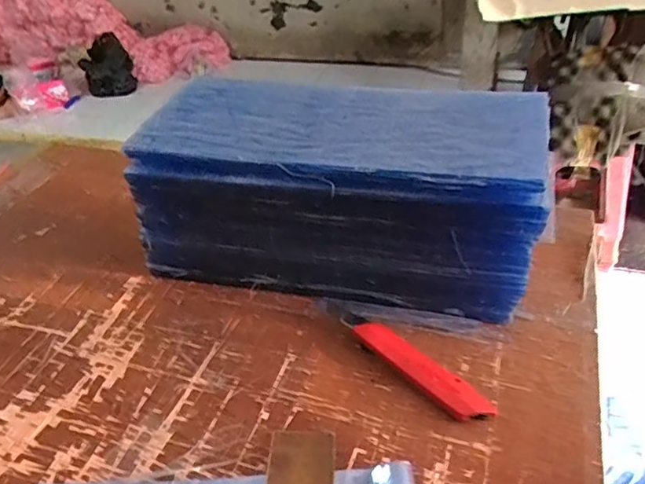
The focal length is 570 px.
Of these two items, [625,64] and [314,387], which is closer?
[314,387]

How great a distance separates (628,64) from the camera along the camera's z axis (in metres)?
1.53

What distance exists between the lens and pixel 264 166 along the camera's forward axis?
49.6cm

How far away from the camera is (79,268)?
0.64 meters

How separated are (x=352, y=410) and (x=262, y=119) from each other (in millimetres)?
282

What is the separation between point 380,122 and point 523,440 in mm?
303

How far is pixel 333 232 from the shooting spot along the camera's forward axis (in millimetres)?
519

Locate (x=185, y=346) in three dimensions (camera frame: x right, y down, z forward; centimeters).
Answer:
(-12.9, 9.9, 53.5)

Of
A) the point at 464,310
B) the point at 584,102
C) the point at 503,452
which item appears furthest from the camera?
the point at 584,102

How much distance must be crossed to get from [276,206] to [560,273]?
30.8 cm

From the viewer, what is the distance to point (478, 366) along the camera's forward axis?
50.2cm

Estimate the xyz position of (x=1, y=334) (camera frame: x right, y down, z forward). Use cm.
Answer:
(-31.7, 9.1, 55.8)

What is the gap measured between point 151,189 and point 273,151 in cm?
12.8

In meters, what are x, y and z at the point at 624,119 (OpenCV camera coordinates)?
(0.784, -0.317, 1.513)

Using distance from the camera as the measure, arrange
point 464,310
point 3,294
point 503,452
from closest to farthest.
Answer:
point 503,452
point 464,310
point 3,294

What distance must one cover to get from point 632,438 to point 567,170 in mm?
881

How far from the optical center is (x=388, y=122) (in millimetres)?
539

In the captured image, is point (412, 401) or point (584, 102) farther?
point (584, 102)

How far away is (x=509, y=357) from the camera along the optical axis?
508 millimetres

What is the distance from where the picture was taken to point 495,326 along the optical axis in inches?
21.08

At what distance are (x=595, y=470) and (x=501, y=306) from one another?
0.513 feet

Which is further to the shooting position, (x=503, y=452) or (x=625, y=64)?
(x=625, y=64)

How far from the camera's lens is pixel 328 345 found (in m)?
0.53
